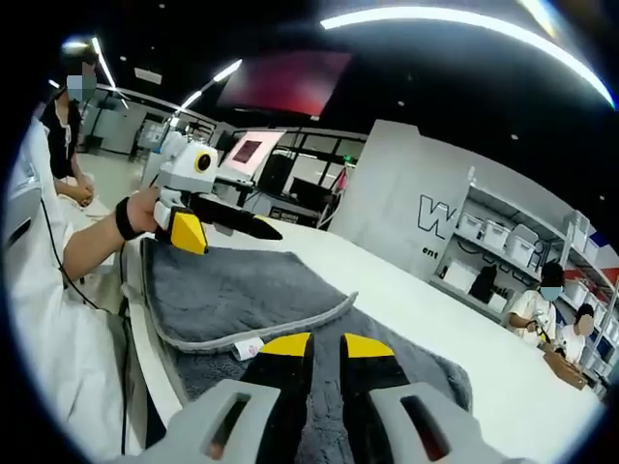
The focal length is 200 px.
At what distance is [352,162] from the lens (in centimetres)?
377.3

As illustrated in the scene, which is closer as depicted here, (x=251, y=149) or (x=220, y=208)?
(x=220, y=208)

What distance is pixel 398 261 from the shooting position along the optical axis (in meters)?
2.70

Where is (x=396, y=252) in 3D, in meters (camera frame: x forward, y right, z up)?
(2.731, 1.041, -0.163)

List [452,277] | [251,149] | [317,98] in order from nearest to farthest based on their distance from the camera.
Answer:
[317,98], [251,149], [452,277]

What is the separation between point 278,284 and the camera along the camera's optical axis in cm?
32.6

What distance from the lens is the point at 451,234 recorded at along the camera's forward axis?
181.8 centimetres

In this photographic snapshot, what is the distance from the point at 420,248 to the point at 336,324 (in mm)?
2643

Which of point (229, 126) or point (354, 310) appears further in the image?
point (229, 126)

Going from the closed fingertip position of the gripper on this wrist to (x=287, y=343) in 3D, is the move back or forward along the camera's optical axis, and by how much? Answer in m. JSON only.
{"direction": "back", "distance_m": 0.040}

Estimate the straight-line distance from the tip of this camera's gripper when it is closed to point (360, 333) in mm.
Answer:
189

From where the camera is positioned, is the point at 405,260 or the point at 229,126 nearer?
the point at 405,260

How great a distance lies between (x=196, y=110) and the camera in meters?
4.28

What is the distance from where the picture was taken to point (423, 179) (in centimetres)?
257.5

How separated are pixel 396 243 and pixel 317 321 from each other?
2702 millimetres

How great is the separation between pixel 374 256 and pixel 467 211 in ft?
6.31

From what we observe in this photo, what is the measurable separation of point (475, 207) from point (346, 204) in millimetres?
1889

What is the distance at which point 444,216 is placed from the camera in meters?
2.42

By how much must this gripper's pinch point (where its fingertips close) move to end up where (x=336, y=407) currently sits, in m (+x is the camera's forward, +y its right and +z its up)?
(0.012, 0.002, -0.096)

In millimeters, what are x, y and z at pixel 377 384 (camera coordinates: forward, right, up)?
(61, 21, -54)

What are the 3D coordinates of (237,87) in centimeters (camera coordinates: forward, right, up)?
(69.3, -39.4, 72.0)

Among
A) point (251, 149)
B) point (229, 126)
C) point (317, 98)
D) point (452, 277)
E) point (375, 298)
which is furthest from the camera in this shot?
point (229, 126)

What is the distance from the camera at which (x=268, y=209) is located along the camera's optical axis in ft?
7.77

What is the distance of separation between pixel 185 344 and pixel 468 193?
268.3cm

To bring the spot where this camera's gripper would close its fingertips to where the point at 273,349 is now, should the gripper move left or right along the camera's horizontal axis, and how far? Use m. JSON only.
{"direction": "left", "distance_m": 0.033}

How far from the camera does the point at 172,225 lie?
145 millimetres

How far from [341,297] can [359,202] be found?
2.72 meters
